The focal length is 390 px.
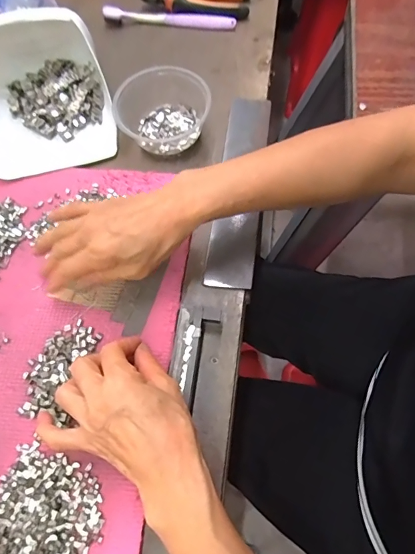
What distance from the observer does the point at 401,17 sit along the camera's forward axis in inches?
22.69

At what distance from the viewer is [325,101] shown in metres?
0.774

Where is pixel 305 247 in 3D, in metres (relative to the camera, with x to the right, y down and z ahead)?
(0.195, -0.059, 0.765)

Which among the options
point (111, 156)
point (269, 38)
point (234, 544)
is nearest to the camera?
point (234, 544)

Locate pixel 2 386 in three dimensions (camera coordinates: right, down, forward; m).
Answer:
(-0.190, 0.101, 0.365)

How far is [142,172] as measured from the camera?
44.1 cm

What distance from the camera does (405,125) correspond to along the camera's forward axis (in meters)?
0.315

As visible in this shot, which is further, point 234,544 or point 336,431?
point 336,431

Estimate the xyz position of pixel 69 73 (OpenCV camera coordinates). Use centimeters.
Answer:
(-17.2, -25.3, 48.6)

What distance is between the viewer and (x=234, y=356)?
0.371 m

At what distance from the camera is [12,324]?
1.267 ft

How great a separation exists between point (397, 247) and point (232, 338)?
924 mm

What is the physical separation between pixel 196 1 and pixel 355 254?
2.758ft

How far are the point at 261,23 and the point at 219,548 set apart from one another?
595 mm

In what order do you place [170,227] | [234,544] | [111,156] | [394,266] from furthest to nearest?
[394,266] > [111,156] > [170,227] > [234,544]

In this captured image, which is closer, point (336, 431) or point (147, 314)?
point (147, 314)

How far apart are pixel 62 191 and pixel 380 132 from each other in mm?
331

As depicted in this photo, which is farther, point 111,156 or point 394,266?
point 394,266

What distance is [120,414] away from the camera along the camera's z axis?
11.06 inches

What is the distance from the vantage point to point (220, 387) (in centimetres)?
36.2

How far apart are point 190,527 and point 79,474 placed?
120mm

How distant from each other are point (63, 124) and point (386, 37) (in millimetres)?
470

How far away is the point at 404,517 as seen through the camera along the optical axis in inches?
12.60
